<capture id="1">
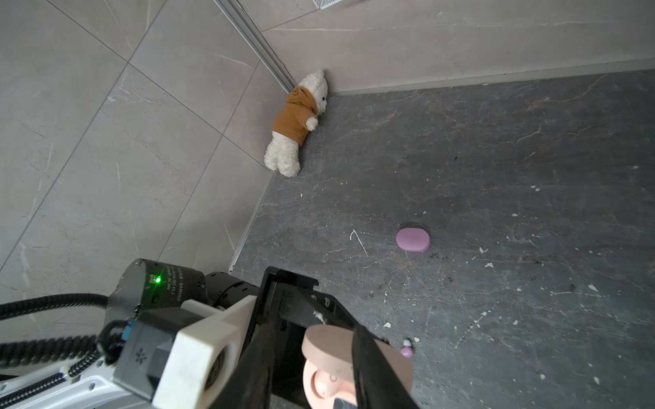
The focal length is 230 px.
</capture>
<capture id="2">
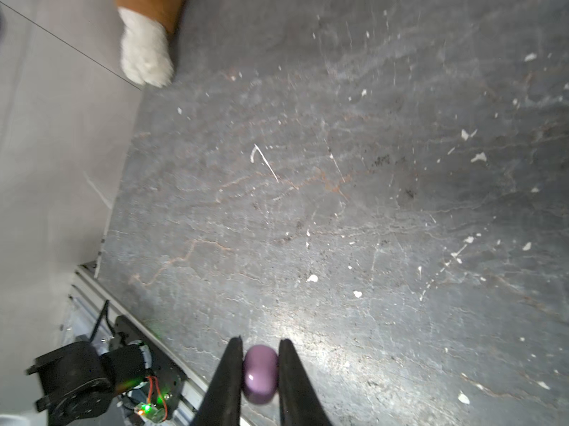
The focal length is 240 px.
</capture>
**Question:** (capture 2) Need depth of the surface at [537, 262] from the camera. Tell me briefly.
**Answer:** 21.6 cm.

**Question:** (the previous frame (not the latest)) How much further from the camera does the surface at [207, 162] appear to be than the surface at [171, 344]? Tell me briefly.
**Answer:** The gap is 57.0 cm.

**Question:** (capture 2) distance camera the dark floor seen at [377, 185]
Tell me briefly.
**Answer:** Approximately 27.4 cm.

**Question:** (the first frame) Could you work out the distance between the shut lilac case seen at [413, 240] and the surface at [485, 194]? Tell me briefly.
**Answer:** Best guess: 14.8 cm.

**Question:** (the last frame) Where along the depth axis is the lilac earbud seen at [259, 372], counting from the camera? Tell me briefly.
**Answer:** I'd say 7.9 cm.

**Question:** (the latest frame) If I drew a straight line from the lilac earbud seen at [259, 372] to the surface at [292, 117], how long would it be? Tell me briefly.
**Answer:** Roughly 30.3 cm.

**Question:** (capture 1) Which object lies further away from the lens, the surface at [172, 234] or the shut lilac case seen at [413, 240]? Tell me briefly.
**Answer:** The surface at [172, 234] is further.

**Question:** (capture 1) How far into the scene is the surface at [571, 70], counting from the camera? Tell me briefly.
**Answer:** 41.7 cm.

